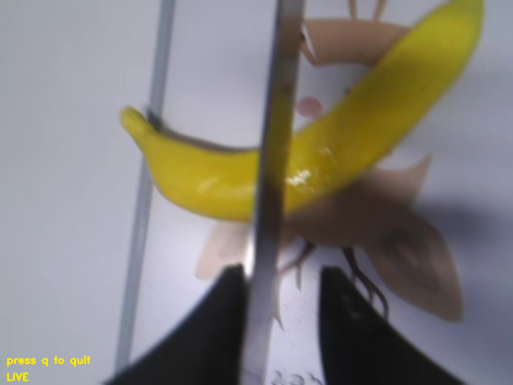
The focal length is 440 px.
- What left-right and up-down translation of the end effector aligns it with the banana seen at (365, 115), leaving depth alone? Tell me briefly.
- It needs 38 mm right and 32 mm up.
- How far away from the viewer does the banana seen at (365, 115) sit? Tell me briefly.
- It's 201 mm away.
